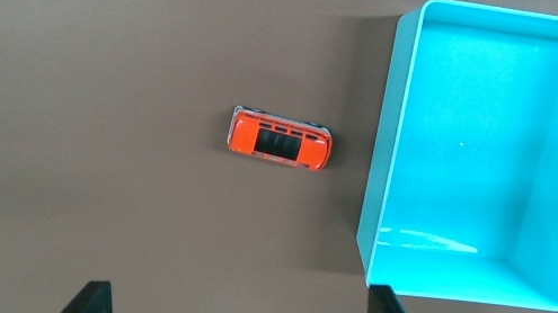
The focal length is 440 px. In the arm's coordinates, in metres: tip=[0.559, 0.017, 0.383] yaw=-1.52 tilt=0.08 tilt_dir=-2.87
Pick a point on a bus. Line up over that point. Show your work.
Bus: pixel (279, 140)
Where the gripper would land: (254, 131)
Offset right in the picture ≈ 0.028 m
Offset up in the picture ≈ -0.010 m
Picture right, in the arm's axes = (cos(yaw), sin(yaw)) = (cos(-1.52), sin(-1.52)) = (0.051, -0.999)
Picture up, in the arm's axes = (-sin(yaw), cos(yaw)) = (0.999, 0.051)
Move = offset right · picture right + offset up · picture up = 0.028 · (0.051, -0.999) + (-0.010) · (0.999, 0.051) = (-0.009, -0.028) m
Target = tip + move = (0.559, 0.017) + (-0.009, -0.028) = (0.550, -0.011) m
Distance to move = √((-0.009)² + (-0.028)²) = 0.029 m
Lined up to begin with (within 0.02 m)? 0.029 ≥ 0.02, so no
